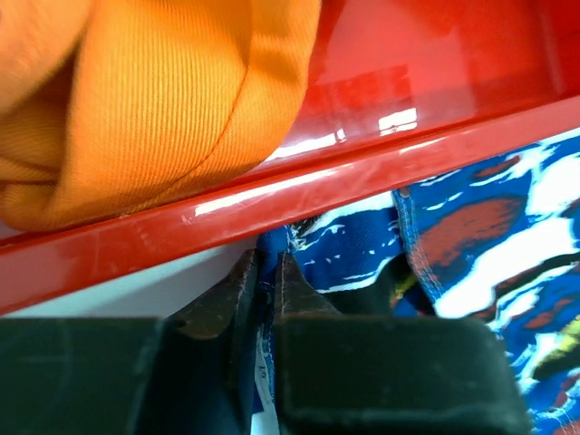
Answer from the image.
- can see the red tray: yes
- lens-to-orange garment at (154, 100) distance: 93 millimeters
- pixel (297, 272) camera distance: 116 millimeters
